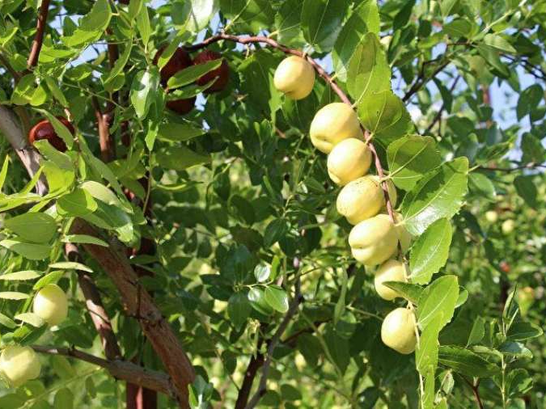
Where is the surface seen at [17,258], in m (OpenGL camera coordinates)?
(-0.29, -0.06, -0.82)

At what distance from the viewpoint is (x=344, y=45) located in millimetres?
779

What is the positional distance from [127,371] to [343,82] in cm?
49

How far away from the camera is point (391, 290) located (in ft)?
2.15

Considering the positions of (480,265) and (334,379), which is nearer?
(334,379)

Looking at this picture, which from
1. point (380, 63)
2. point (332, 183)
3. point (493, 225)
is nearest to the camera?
point (380, 63)

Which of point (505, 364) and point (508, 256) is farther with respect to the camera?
point (508, 256)

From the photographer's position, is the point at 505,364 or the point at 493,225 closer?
the point at 505,364

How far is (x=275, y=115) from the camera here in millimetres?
990

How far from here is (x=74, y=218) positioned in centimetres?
81

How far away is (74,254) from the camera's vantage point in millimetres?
992

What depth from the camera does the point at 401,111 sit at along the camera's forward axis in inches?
27.7

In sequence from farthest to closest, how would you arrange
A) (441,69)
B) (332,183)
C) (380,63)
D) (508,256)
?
(508,256)
(441,69)
(332,183)
(380,63)

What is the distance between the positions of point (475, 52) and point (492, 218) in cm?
163

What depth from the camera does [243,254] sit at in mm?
961

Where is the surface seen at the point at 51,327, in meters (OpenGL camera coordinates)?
(-0.28, -0.15, -0.90)

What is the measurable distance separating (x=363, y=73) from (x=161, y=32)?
406 mm

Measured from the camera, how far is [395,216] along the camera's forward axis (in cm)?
69

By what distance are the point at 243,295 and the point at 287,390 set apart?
42cm

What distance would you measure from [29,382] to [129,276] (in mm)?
213

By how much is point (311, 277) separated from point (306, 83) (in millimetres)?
1278

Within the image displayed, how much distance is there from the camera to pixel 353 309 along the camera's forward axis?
3.14 ft

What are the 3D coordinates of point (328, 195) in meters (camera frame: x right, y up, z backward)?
(0.07, 0.01, -0.87)
